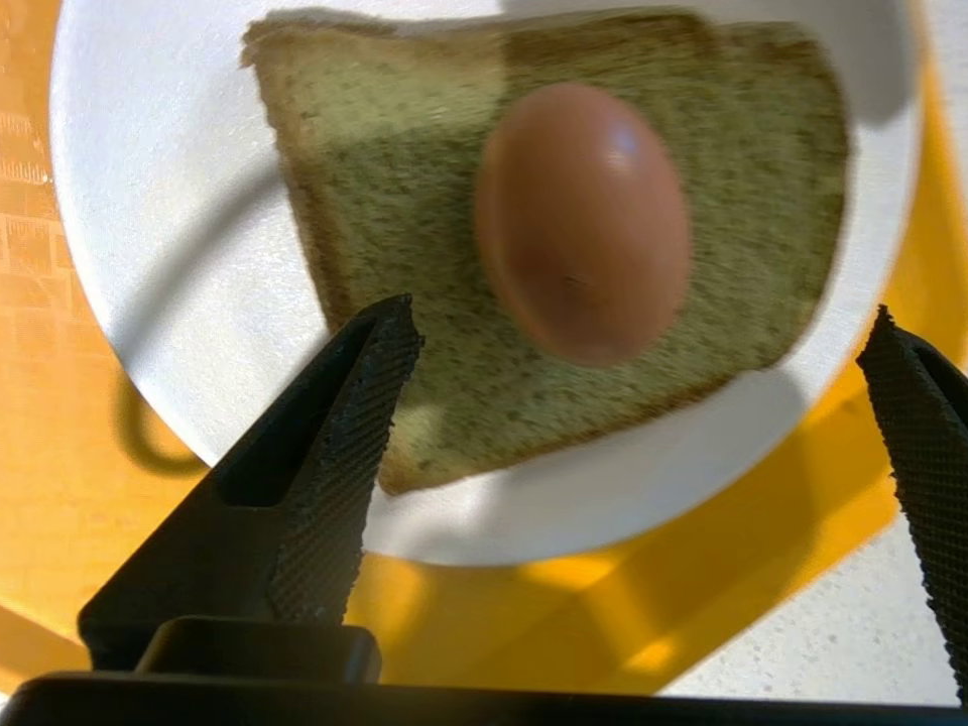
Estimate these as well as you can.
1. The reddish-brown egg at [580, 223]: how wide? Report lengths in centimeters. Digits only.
4.4
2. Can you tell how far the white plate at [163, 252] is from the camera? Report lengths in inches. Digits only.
5.4
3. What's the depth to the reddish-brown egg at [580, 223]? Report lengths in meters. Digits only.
0.123
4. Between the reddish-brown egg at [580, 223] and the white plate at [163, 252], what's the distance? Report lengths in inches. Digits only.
3.5
